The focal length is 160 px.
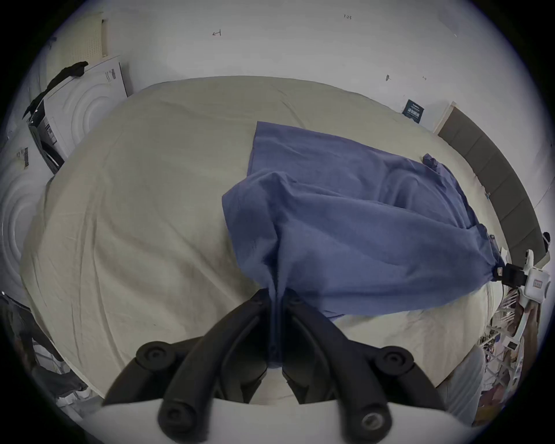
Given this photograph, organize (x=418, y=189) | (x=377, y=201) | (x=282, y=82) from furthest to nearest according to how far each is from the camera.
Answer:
(x=282, y=82)
(x=418, y=189)
(x=377, y=201)

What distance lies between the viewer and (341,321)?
0.143 metres

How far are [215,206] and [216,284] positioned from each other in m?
0.085

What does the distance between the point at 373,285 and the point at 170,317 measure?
0.203 m

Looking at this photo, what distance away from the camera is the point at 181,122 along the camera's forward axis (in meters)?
0.265

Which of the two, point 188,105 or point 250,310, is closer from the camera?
point 250,310

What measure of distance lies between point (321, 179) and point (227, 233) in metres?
0.139

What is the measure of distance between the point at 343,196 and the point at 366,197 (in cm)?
4.0

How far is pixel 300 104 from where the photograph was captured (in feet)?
1.189

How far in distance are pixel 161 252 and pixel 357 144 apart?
347 mm

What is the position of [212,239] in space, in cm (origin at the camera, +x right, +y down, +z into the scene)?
(-6.5, 1.7, 15.5)

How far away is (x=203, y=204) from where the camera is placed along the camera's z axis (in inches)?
6.83

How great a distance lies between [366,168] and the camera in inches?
9.23

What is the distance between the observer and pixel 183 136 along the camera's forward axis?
0.778 ft

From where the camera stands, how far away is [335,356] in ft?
0.150

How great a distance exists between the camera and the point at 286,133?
24.6 cm

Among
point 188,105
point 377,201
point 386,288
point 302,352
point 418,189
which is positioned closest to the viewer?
point 302,352

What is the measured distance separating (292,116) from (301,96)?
0.194 metres

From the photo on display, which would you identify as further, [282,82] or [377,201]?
[282,82]

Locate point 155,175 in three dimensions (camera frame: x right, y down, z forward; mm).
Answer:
(-177, -69, 188)

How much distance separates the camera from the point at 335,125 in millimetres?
314

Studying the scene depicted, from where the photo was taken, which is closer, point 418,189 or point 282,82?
point 418,189

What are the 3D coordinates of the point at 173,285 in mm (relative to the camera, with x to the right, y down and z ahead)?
(-99, 60, 127)
